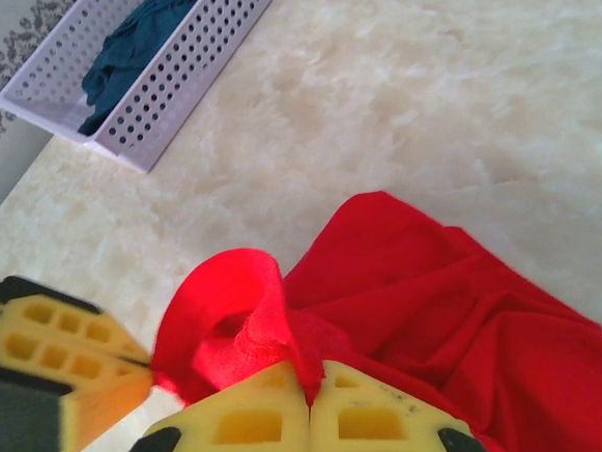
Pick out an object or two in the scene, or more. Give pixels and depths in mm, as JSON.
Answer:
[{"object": "t-shirt", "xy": [443, 308], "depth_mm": 243}, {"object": "basket", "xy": [185, 75], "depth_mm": 472}]

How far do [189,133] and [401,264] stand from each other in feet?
1.073

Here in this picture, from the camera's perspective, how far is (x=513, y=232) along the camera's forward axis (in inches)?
11.63

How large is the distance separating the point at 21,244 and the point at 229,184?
1.013 feet

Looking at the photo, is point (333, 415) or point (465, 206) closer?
point (333, 415)

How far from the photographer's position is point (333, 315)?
9.97 inches

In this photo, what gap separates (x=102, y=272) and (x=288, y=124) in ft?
0.843

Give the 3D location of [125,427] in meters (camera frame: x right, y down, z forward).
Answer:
(-0.151, 0.174, 0.350)

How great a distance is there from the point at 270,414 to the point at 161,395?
324mm

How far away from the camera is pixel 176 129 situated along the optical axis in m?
0.492

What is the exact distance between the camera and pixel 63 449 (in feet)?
0.498

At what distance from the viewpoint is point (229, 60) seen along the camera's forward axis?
519 mm

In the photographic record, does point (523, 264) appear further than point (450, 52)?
No

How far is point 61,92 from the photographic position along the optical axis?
0.593m

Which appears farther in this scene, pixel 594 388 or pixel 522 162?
pixel 522 162

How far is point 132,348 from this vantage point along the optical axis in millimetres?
177

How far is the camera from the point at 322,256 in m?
0.301

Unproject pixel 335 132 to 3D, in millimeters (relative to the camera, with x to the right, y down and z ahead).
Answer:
(34, -92, 402)
